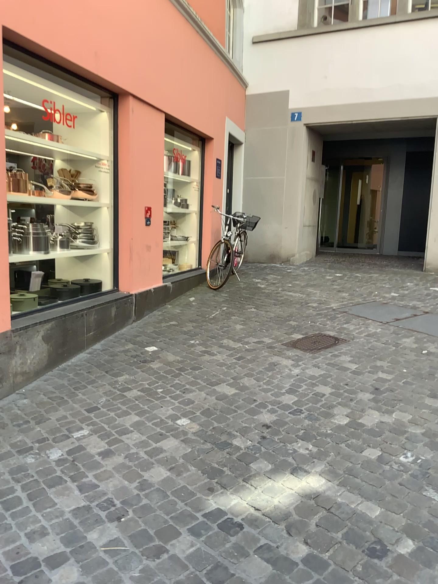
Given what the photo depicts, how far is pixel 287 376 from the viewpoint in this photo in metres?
3.49

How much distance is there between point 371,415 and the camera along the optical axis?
2.84 meters

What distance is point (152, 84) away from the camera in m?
4.90

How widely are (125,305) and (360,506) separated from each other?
10.5ft

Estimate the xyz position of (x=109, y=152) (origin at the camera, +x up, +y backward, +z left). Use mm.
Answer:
(1318, -4664, 1059)

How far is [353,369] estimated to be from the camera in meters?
3.57

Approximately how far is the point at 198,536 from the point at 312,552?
0.44m

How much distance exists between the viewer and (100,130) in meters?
4.71

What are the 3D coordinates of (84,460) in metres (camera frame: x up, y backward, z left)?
(-0.85, -2.44, 0.68)

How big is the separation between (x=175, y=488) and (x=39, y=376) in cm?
173

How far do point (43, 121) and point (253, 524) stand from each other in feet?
10.3

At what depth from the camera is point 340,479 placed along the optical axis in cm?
224

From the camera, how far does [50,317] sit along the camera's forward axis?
3.65 m

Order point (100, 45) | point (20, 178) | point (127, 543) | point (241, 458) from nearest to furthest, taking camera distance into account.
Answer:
point (127, 543)
point (241, 458)
point (20, 178)
point (100, 45)

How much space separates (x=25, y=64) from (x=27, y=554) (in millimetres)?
3217

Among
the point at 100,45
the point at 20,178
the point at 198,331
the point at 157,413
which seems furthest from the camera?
the point at 198,331

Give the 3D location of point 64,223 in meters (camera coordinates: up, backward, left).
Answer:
(0.62, -4.55, 1.46)

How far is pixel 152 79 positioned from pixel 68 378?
3.12 meters

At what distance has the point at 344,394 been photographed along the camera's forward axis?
314 cm

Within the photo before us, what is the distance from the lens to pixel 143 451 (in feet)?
8.27

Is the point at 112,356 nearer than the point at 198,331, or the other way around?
the point at 112,356

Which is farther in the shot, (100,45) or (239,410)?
(100,45)
